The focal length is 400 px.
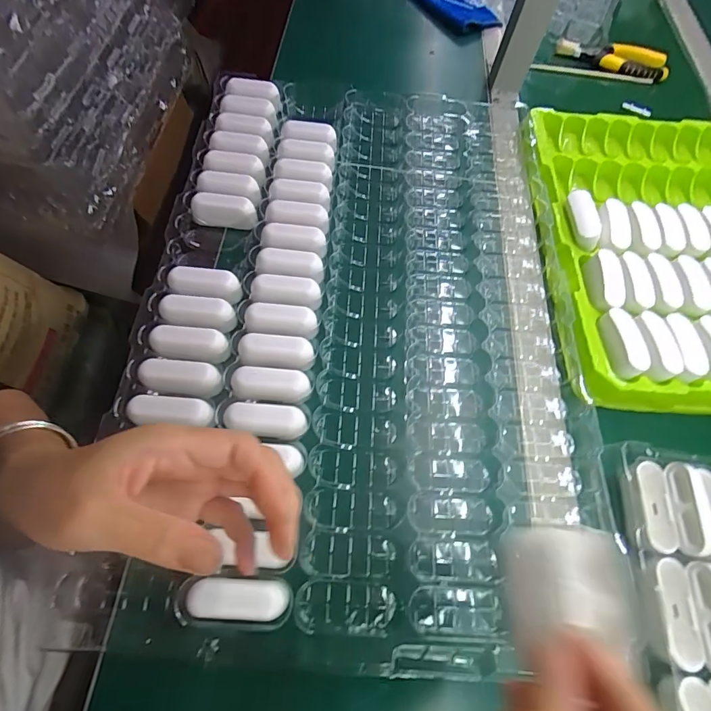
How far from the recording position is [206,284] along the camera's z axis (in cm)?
36.3

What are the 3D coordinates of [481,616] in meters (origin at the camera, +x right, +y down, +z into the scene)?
(0.090, 0.186, 0.288)

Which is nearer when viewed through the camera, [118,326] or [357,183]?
[357,183]

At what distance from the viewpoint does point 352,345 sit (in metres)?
0.370

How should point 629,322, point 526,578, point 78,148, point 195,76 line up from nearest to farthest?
point 526,578 < point 629,322 < point 78,148 < point 195,76

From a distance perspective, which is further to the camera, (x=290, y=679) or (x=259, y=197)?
(x=259, y=197)

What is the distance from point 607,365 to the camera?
1.175 feet

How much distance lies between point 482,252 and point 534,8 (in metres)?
0.311

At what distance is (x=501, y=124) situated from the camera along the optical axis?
0.526 m

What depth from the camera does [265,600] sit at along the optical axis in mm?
260

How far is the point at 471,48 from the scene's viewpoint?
0.663 metres

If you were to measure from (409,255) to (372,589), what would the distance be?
303mm

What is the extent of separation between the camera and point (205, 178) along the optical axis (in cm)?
41.7

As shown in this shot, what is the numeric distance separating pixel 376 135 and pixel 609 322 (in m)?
0.345

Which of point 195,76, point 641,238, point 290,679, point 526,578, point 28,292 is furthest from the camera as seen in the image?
point 195,76

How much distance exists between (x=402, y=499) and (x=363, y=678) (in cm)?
11.8

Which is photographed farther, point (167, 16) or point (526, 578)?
point (167, 16)

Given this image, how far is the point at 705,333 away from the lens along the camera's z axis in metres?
0.386

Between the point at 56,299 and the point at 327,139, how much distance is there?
714 millimetres

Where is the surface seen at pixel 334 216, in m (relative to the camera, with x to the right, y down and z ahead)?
(-0.021, -0.143, 0.415)

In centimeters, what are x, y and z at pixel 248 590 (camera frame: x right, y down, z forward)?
(-7.0, 15.3, 26.4)

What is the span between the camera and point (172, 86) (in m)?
0.901

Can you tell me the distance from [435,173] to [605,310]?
0.794ft
